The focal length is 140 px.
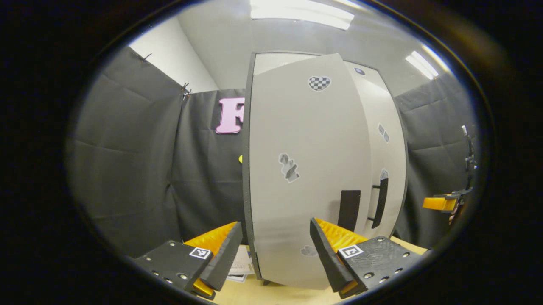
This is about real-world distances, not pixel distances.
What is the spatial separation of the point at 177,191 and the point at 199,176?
226mm

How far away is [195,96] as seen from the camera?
85.5cm

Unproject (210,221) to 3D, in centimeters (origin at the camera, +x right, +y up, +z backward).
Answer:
(-40.6, -50.2, -71.2)

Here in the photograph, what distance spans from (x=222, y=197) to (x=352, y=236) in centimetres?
80.1

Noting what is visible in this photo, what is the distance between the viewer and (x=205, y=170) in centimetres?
77.2

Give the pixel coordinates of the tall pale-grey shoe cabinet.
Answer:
(313, 170)

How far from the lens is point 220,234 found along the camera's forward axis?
0.328 ft

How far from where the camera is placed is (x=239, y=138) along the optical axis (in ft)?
2.73

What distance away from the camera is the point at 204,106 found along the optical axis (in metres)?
0.85

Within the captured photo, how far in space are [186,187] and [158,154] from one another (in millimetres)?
310

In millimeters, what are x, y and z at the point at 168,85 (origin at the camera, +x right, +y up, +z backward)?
(-763, 574, -642)

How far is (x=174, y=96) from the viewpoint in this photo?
739mm

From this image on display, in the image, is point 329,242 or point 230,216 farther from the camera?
point 230,216

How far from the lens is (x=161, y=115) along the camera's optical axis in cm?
63.8

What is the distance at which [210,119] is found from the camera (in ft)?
2.74

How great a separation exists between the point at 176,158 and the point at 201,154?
20.9cm

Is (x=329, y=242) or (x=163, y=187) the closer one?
(x=329, y=242)
